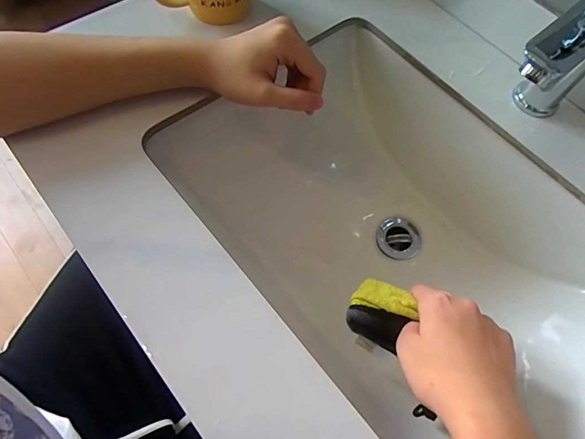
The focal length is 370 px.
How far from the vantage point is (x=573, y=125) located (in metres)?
0.381

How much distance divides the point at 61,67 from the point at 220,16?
17.0cm

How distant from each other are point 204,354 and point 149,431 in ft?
1.125

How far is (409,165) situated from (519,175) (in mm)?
123

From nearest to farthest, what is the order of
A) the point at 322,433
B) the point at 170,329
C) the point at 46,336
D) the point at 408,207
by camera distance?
the point at 322,433, the point at 170,329, the point at 408,207, the point at 46,336

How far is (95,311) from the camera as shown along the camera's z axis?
60.8 cm

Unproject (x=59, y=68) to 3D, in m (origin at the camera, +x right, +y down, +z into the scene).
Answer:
(-0.210, -0.137, 0.351)

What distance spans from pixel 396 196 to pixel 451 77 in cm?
15.4

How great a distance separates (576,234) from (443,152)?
168mm

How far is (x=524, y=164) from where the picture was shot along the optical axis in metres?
0.406

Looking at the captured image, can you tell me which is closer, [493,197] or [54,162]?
[54,162]

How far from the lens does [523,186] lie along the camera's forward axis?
416 millimetres

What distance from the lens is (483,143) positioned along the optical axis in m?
0.414

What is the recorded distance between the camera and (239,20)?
42.8cm

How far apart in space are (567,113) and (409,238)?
0.220m

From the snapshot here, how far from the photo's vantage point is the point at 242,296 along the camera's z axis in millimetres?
305

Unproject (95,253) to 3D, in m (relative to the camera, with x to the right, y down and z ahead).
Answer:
(-0.162, 0.028, 0.317)

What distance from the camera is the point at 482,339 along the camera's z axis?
0.910 ft

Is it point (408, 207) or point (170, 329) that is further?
point (408, 207)

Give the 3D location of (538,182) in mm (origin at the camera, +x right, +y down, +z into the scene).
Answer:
(276, -41, 406)

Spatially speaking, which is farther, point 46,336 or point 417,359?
point 46,336

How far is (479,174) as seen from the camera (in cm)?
43.3

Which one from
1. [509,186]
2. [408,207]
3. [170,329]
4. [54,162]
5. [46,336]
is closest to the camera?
[170,329]
